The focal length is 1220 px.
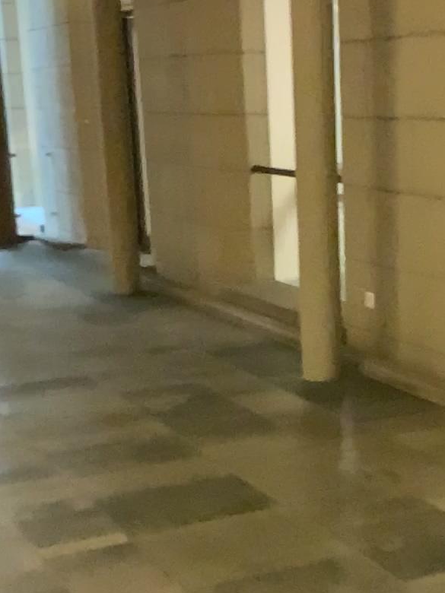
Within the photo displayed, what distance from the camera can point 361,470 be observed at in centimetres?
459

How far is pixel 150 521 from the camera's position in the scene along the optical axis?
4199 millimetres

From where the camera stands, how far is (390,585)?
359cm

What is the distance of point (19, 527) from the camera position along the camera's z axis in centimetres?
424
